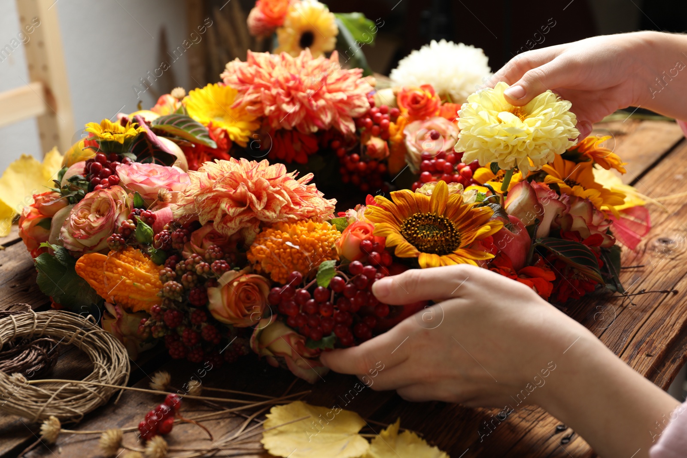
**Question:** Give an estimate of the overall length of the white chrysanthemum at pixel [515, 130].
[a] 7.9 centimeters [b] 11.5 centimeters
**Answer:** [a]

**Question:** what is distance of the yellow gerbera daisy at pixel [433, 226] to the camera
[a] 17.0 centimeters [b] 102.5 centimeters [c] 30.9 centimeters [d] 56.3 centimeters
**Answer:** [d]

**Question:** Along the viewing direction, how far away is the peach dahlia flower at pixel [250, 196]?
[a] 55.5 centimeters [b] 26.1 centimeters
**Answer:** [a]

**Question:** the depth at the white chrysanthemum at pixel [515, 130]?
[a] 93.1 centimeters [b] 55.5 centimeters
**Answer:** [b]

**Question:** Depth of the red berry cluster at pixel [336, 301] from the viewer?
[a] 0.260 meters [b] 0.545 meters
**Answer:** [b]

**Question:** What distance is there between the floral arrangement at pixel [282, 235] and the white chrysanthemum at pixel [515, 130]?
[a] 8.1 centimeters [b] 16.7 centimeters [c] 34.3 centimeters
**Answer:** [b]

